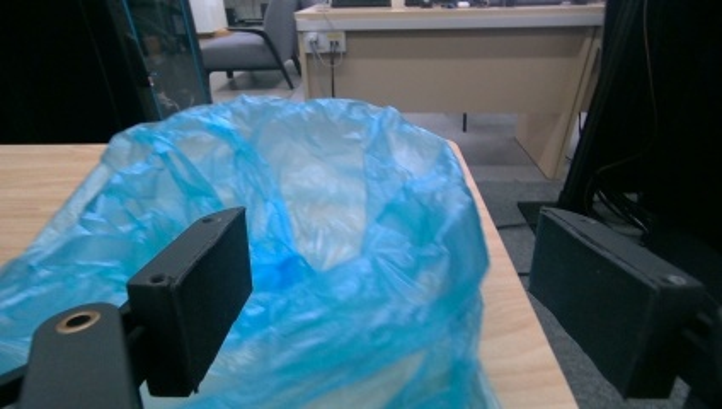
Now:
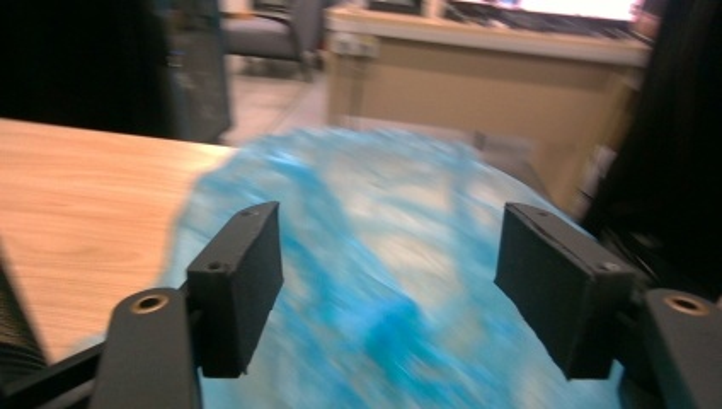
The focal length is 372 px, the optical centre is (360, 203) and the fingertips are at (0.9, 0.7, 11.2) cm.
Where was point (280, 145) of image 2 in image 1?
[213, 109]
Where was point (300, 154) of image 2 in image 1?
[232, 117]
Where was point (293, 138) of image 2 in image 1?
[228, 105]
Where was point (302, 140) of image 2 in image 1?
[237, 106]
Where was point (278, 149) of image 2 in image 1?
[210, 111]
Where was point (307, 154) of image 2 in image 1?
[240, 118]
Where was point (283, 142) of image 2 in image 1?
[218, 108]
